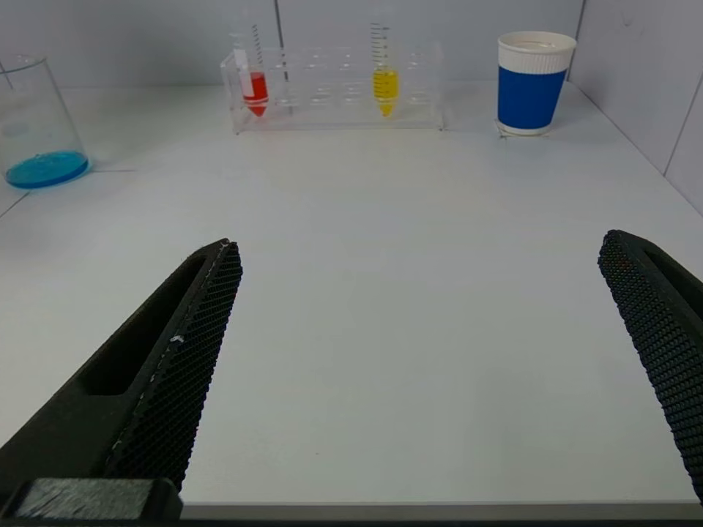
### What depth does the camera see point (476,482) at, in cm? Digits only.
21.4

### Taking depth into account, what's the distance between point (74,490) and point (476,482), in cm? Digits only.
19.1

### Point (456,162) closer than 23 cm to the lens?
No

